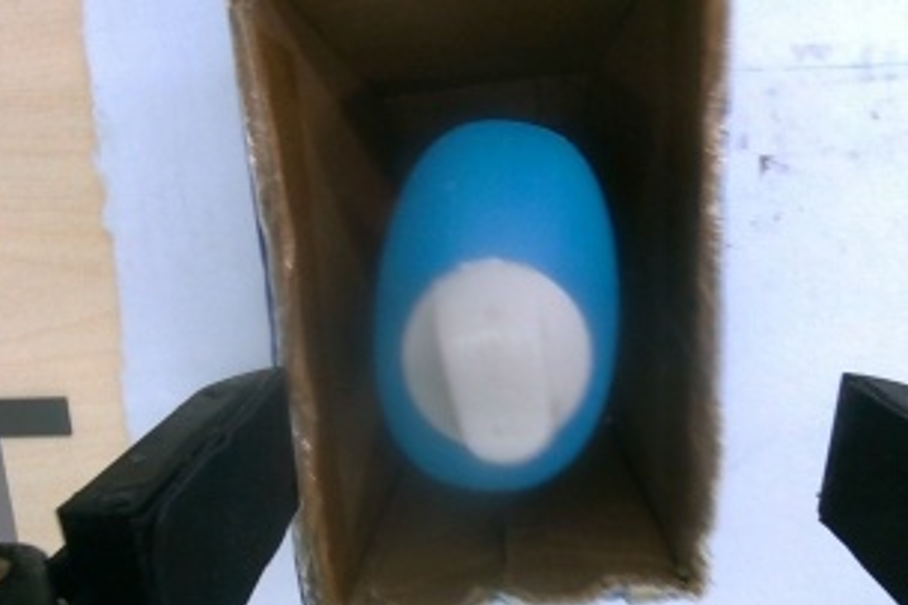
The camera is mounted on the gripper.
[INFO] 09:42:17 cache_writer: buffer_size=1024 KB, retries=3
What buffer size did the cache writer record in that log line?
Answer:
The cache writer recorded a buffer size of 1024 KB.
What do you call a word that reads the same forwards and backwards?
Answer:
A word that reads the same in both directions is called a palindrome.
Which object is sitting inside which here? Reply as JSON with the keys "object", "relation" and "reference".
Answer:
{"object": "blue rounded object with a white cap-like part", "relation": "in", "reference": "open cardboard box"}
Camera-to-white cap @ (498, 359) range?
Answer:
Somewhere near 10.4 cm.
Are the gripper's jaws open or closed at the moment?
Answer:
Open, spread wide apart
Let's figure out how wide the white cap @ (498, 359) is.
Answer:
Around 3.3 cm, I'd say.
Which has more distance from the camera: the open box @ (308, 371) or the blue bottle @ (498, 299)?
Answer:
My answer is the open box.
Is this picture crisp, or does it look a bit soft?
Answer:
It looks rather soft and blurry, with little fine detail.
